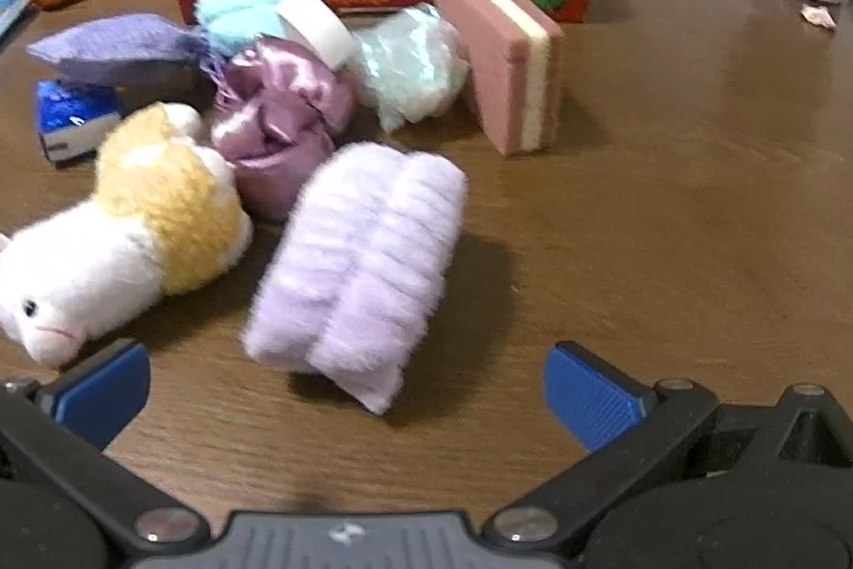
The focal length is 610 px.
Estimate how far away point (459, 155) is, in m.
0.324
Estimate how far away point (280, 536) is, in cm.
5.4
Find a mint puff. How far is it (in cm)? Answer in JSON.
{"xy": [414, 70], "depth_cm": 31.1}
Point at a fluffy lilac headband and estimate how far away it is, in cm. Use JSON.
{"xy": [361, 267], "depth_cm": 19.6}
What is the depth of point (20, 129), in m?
0.394
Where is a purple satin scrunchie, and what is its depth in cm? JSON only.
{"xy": [279, 111], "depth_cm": 27.1}
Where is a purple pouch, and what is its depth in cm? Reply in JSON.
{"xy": [119, 49], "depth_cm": 33.1}
